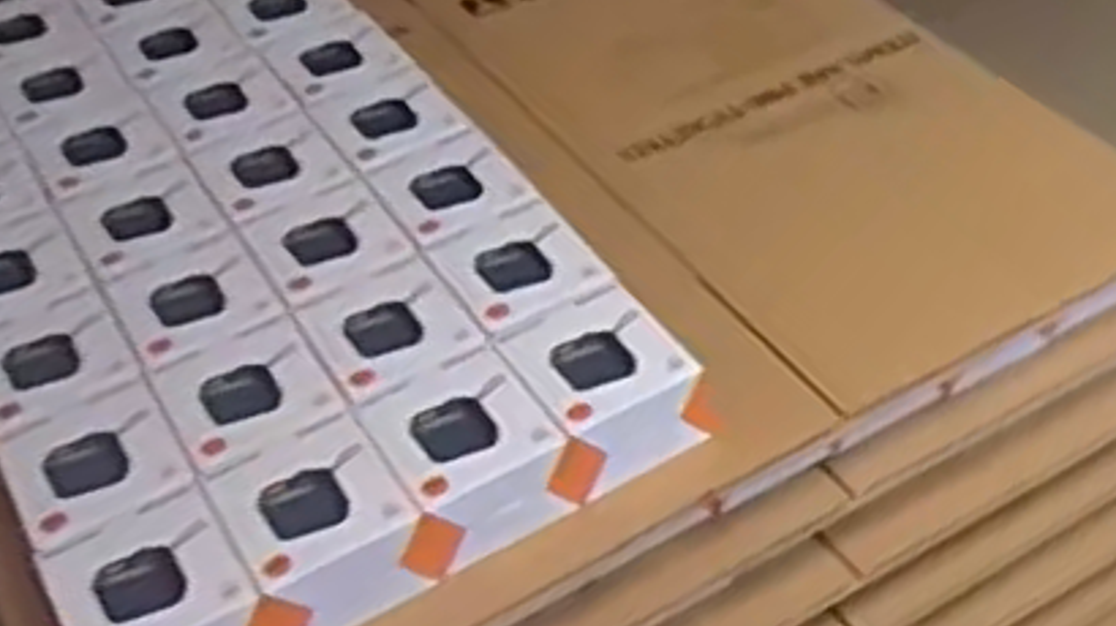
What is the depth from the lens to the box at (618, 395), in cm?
100.0
